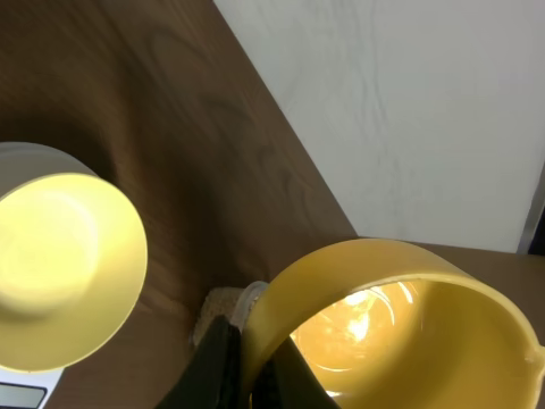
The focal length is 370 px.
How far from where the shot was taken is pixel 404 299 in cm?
11.4

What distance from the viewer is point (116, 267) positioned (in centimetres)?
26.3

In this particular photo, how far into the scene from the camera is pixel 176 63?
0.39 meters

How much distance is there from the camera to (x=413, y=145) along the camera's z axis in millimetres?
591

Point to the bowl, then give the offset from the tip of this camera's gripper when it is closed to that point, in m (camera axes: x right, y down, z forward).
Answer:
(50, 273), offset (-0.146, 0.014, 0.148)

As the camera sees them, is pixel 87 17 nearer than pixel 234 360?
No

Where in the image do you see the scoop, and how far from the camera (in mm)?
(413, 330), 114 mm

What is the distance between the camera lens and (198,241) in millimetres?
446

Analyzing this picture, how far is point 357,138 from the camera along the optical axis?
610 mm

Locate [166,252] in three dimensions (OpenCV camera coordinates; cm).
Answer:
(-11.8, 5.3, 40.0)

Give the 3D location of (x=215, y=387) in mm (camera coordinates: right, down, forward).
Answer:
(-9, 29, 57)

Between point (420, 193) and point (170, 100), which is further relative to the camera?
point (420, 193)

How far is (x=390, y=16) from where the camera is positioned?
39.5 cm

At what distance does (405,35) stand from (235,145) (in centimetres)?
23.8

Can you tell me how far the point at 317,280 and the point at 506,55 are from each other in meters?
0.43

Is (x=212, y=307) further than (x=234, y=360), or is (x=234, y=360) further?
(x=212, y=307)

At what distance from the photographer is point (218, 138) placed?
46.3 centimetres

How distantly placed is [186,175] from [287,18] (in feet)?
0.71

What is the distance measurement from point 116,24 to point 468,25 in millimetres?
343
